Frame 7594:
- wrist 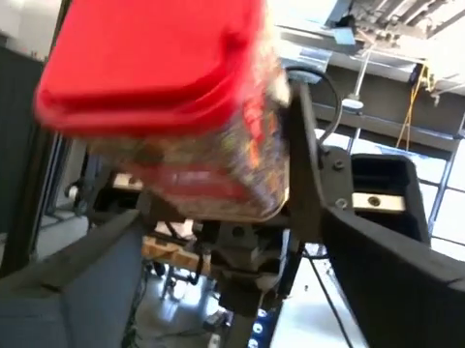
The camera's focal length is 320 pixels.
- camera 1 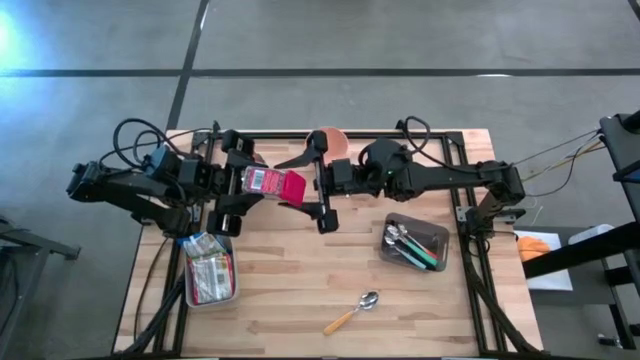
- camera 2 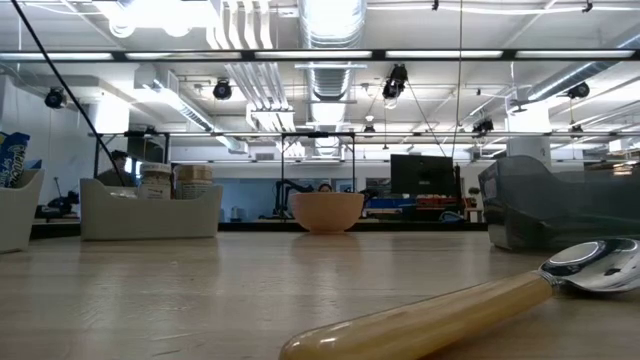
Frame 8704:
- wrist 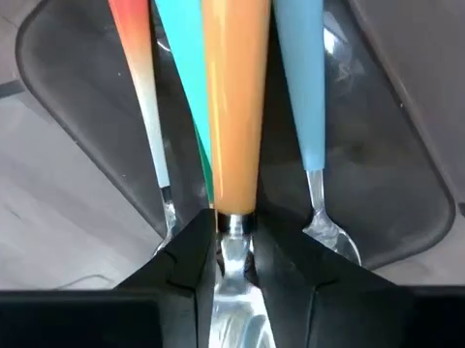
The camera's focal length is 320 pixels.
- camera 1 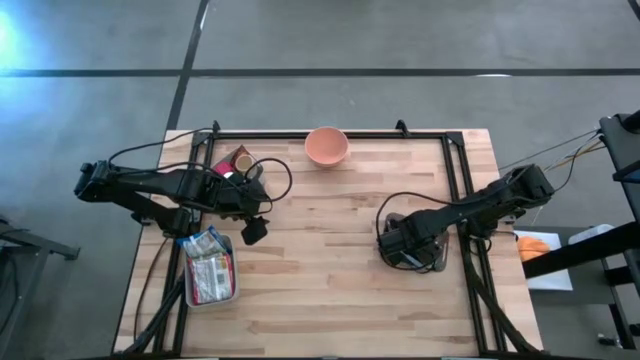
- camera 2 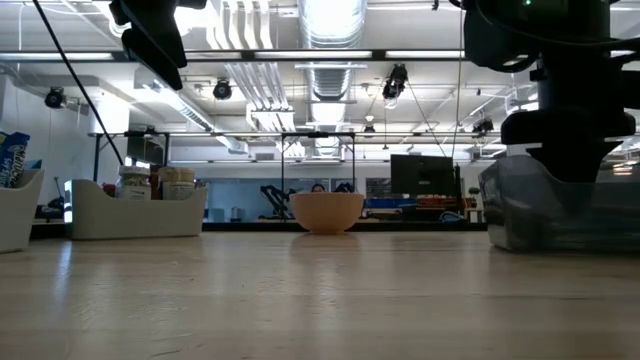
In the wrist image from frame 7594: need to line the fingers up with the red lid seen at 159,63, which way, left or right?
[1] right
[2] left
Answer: 2
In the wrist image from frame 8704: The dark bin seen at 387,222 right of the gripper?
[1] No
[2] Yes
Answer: 2
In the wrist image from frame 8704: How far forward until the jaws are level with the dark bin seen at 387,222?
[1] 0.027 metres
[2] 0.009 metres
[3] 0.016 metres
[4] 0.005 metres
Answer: 1
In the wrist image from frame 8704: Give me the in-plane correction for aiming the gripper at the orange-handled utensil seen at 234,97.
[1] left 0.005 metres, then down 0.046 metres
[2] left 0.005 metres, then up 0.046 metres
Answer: 2
